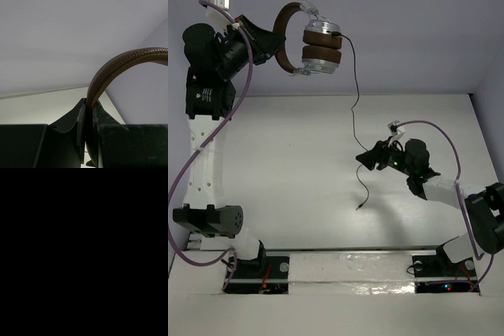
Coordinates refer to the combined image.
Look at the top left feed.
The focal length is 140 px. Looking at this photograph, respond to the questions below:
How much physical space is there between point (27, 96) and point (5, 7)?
448 mm

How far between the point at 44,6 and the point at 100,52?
39.4cm

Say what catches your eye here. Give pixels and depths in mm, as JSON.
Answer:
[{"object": "brown headband", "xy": [132, 57], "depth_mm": 110}]

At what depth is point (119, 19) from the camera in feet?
1.948

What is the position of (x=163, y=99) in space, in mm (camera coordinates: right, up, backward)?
(476, -96, -781)

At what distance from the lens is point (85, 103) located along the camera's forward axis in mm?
123

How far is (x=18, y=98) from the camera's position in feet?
2.251

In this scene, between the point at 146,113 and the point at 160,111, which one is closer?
the point at 160,111

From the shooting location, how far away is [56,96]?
2.665 feet

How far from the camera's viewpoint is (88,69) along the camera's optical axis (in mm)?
836

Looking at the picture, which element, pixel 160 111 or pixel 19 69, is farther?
pixel 160 111

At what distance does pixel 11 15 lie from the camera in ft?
1.256

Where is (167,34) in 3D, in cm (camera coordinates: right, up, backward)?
(47.3, 28.1, -73.8)

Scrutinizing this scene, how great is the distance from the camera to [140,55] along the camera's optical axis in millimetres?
110

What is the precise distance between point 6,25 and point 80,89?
627mm

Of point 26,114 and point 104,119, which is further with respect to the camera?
point 26,114

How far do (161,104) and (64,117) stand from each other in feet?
2.814

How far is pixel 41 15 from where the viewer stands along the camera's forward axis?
0.418m
